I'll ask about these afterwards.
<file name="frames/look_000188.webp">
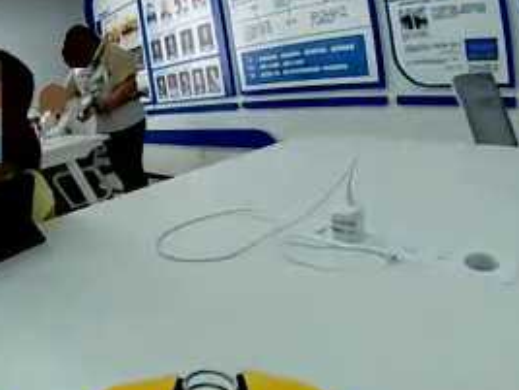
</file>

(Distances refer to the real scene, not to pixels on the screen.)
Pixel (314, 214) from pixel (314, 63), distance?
2090 millimetres
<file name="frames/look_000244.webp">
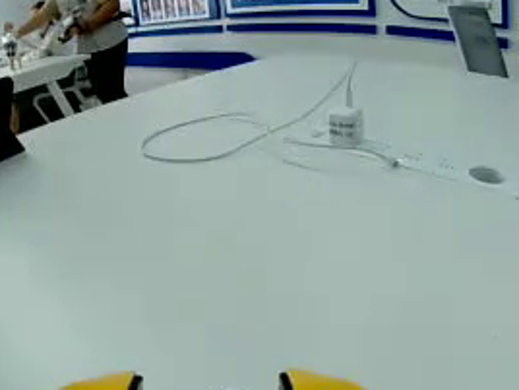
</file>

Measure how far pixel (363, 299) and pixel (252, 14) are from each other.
2733 millimetres
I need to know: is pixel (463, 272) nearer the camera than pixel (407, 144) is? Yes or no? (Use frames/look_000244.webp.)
yes
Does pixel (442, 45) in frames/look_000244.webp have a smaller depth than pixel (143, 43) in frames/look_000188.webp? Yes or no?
yes
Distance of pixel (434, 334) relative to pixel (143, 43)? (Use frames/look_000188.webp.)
3915 millimetres
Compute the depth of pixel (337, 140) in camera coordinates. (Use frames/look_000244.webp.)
453 millimetres
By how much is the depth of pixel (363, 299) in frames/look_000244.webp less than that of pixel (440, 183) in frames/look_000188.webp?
418 millimetres
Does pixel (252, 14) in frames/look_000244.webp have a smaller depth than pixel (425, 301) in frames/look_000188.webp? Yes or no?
no
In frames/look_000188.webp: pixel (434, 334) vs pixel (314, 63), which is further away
pixel (314, 63)
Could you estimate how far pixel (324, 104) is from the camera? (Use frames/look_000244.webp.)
642 millimetres
